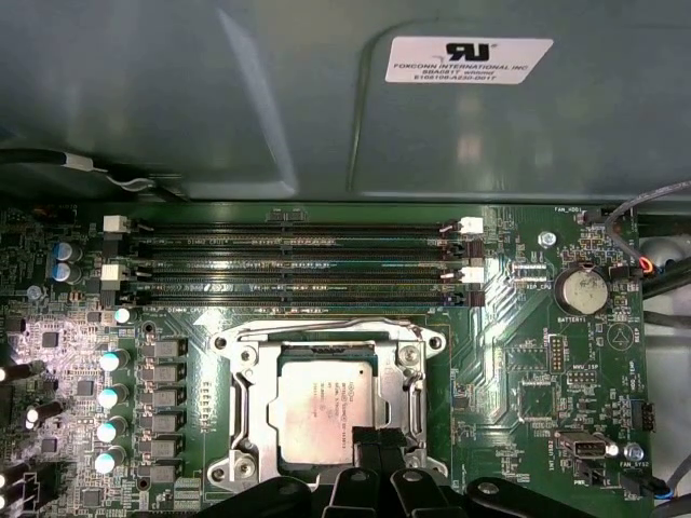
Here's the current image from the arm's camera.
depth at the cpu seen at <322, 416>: 177 mm
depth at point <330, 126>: 118 mm
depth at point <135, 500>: 180 mm
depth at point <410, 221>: 191 mm
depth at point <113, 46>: 84 mm
